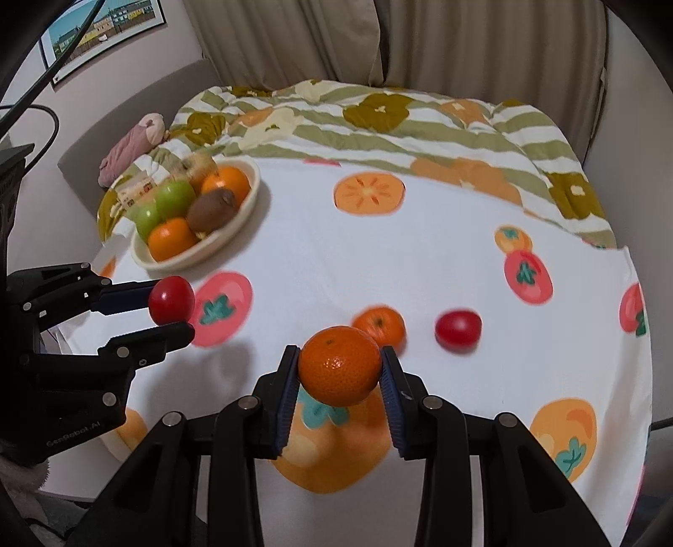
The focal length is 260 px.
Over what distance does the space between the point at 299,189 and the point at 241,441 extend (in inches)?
11.61

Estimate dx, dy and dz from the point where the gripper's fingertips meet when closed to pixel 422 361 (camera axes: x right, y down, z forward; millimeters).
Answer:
(62, 17, 50)

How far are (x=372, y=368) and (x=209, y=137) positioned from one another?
1.160 meters

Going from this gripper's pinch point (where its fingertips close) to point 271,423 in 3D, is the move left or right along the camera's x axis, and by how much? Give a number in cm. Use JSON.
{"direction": "left", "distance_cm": 2.2}

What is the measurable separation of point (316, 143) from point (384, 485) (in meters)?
0.821

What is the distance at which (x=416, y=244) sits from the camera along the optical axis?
0.234m

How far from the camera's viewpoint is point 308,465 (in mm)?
151

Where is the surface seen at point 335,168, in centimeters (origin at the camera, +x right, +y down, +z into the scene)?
(-0.2, -16.1, 32.2)

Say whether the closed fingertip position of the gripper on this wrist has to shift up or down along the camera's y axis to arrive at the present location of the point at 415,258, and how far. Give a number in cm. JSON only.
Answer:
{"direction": "up", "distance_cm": 6.4}

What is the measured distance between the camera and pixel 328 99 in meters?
0.908

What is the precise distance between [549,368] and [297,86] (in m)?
1.476

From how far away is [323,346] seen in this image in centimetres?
10.5

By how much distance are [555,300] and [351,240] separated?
0.214 metres

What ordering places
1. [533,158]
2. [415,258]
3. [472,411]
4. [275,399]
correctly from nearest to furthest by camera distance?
[275,399], [472,411], [415,258], [533,158]

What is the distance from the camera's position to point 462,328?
16.4 cm

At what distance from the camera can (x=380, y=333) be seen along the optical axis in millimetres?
167

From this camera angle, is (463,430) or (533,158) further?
(533,158)

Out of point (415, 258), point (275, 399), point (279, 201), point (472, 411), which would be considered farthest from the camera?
point (279, 201)

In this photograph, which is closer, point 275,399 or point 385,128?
point 275,399

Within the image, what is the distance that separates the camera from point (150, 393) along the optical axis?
189 mm

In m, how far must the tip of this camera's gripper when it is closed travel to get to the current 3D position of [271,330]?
0.098

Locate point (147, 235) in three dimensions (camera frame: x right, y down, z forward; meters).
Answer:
(-0.243, -0.067, 0.262)

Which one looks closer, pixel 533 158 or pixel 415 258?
pixel 415 258

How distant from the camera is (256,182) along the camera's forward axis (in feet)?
0.886

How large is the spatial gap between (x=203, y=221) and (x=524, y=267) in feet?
1.043

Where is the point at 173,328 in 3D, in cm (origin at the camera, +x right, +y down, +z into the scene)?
(-9.2, 2.3, 12.4)

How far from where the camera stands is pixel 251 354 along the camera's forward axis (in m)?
0.201
